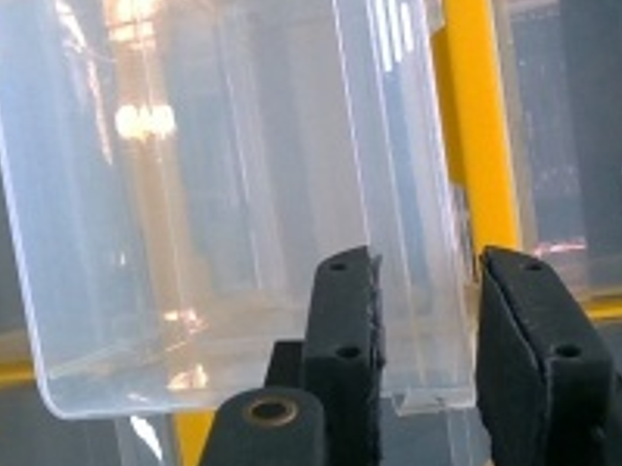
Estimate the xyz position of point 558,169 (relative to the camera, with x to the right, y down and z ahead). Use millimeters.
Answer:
(70, -18, 186)

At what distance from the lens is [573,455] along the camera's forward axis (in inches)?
2.85

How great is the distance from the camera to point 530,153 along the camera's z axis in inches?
7.33

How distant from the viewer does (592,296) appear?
181mm

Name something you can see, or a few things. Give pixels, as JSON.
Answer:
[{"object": "clear drawer", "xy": [181, 156]}]

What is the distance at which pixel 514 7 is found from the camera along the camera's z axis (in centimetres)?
18.5

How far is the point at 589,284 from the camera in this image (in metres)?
0.184

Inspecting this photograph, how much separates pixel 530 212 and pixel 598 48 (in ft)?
0.161

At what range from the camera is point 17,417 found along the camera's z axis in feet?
0.757

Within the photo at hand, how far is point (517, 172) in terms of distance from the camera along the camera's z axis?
18.6cm

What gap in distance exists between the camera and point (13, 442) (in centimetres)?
23.2

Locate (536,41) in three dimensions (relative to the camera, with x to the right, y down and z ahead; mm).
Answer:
(63, -53, 185)
